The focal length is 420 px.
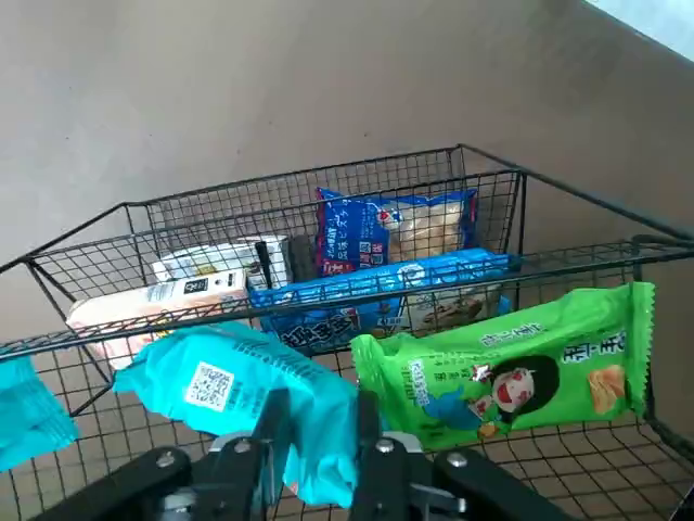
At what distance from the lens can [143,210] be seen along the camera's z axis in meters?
0.55

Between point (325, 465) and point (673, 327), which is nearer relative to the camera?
point (325, 465)

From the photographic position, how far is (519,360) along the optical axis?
6.48 inches

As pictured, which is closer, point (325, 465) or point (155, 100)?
point (325, 465)

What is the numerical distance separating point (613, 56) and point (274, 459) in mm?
606

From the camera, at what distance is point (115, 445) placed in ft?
1.97

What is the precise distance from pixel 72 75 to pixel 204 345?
1.781ft

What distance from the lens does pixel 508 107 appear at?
521mm

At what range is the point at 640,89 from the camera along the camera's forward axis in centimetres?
51.5

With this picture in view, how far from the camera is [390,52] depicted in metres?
0.51

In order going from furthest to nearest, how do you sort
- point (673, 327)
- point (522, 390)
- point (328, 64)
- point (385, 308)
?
point (673, 327), point (328, 64), point (385, 308), point (522, 390)

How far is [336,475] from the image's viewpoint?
0.441ft

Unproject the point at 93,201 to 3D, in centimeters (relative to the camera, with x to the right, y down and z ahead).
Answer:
(-33.6, -8.0, 55.0)

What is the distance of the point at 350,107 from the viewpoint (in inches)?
20.68

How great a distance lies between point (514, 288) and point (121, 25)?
553 mm

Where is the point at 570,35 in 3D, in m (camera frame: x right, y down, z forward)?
(0.271, -0.277, 0.507)

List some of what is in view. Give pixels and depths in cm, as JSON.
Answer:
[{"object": "green chips bag", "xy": [510, 370], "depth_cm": 16.4}, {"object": "teal snack packet", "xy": [229, 375], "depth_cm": 15.6}]

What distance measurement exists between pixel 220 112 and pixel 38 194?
0.883 ft
